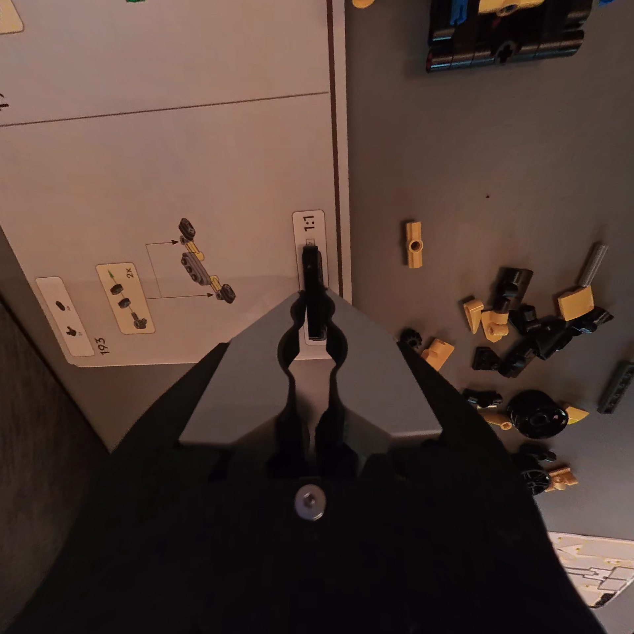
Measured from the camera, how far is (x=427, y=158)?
0.131 m

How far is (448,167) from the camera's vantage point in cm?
13.2

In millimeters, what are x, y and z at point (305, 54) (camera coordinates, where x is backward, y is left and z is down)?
(-113, 5, -111)

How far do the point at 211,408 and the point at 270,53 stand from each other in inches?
5.61

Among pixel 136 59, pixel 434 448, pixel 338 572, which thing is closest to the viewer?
pixel 338 572

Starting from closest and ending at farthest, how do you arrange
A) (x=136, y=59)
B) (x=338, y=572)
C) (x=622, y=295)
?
(x=338, y=572) < (x=136, y=59) < (x=622, y=295)

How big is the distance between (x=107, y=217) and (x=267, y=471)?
0.184 metres

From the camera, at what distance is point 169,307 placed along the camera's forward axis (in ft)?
0.535

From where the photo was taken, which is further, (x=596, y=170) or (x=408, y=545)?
(x=596, y=170)

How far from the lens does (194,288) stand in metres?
0.158

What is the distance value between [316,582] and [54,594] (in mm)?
42

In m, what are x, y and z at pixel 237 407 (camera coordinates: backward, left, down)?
(-0.072, 0.021, 0.025)

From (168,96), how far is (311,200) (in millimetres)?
77

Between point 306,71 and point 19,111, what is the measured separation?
5.29 inches

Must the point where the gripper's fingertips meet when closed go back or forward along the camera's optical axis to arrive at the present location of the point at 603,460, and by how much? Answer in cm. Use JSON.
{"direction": "forward", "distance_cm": 5.3}

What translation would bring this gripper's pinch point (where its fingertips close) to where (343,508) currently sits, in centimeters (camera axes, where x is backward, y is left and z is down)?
(10.4, -0.5, 5.0)

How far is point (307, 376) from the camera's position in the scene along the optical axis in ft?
0.610

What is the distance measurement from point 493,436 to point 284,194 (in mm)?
130

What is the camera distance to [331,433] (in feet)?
0.642

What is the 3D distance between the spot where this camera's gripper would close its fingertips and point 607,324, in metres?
0.178

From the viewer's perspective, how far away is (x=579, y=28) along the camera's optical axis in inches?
4.17

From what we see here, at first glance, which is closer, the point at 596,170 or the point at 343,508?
the point at 343,508

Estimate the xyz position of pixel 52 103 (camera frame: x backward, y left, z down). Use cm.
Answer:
(-12.2, 12.1, -9.8)

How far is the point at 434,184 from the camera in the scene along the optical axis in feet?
0.445

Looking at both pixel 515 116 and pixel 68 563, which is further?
pixel 515 116

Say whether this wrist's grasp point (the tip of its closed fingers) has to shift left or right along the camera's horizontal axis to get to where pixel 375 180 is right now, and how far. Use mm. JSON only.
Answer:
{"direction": "right", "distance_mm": 30}

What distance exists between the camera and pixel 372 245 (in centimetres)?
14.9
